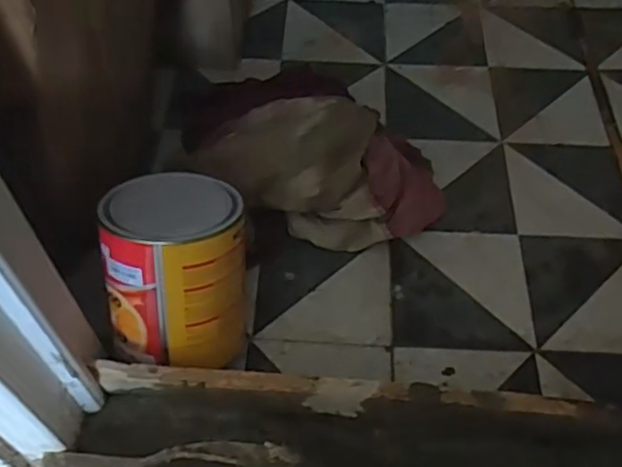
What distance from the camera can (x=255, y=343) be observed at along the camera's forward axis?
0.58m

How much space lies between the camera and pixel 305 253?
62.9 cm

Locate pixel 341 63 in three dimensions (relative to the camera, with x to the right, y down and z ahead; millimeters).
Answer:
(38, -207, 811)

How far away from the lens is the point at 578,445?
47.5cm

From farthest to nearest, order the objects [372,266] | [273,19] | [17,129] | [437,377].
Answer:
1. [273,19]
2. [372,266]
3. [437,377]
4. [17,129]

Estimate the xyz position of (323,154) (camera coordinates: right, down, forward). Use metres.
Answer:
(0.011, -0.070, 0.588)

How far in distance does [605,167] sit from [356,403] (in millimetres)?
413

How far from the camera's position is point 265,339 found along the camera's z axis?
22.76 inches

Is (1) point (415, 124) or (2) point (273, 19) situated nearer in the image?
(1) point (415, 124)

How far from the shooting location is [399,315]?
59.6 cm

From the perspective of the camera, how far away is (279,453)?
355mm

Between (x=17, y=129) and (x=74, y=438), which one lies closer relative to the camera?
(x=17, y=129)

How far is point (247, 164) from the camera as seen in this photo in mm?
592

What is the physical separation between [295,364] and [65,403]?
0.19 meters

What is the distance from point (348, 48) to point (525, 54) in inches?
8.60

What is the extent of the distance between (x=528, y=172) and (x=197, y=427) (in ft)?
1.38

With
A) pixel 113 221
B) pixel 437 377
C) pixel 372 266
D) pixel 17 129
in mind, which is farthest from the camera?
pixel 372 266

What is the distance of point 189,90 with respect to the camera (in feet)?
2.51

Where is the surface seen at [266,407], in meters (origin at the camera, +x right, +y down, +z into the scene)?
(-0.032, 0.127, 0.484)

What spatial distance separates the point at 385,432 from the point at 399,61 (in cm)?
48.7

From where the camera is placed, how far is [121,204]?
0.49 m

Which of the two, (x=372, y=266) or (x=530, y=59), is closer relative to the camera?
(x=372, y=266)
